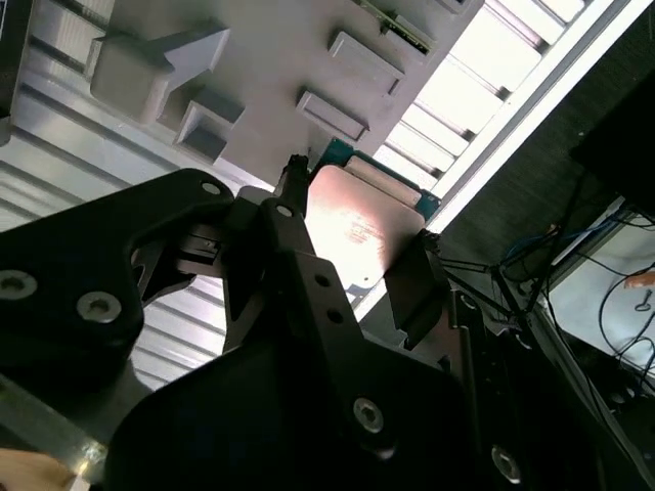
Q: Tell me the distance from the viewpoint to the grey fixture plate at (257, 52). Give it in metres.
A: 0.30 m or so.
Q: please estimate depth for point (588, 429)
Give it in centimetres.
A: The depth is 9 cm.
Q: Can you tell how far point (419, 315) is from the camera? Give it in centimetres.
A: Maybe 13 cm.
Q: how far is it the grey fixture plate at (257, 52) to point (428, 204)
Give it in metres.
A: 0.22 m or so.
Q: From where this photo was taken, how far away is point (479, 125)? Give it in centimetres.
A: Close to 33 cm.
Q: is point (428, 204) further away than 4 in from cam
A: Yes.
